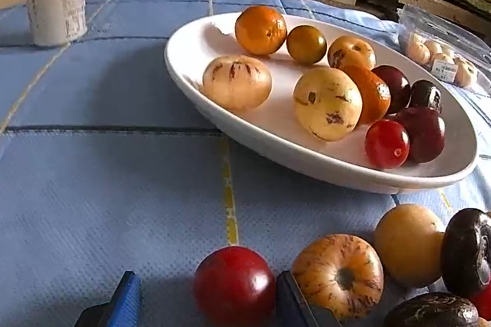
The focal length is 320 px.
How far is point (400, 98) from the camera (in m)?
0.214
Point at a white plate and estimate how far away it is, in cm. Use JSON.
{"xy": [214, 36], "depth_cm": 27.1}
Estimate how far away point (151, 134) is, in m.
0.201
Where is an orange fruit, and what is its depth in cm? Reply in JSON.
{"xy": [259, 27], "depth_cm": 25.0}
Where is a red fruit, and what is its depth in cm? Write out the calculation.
Pixel: (232, 283)
Edges: (198, 307), (271, 272)
Apparent size = √((271 - 198)² + (307 - 272)²) = 81 px
True size ≈ 3.0 cm
Depth = focal length · true size / apparent size = 320 · 3.0 / 81 = 11.9 cm
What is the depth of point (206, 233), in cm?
15.6
